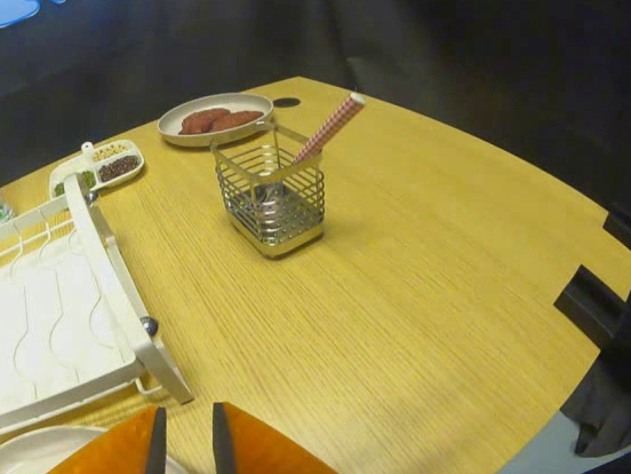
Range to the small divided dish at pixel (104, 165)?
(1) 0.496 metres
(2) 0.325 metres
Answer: 1
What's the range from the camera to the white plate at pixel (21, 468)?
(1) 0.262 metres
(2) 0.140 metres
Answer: 2
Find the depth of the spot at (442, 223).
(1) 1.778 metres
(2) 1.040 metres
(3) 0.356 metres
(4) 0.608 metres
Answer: 3
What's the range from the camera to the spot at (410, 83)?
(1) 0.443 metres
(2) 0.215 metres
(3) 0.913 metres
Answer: 3
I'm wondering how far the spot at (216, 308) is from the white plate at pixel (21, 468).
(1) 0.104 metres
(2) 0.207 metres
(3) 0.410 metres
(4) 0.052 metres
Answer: 2
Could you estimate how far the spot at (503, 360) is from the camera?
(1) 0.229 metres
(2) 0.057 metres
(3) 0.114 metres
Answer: 1
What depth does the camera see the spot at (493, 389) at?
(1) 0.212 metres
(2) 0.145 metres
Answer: 1
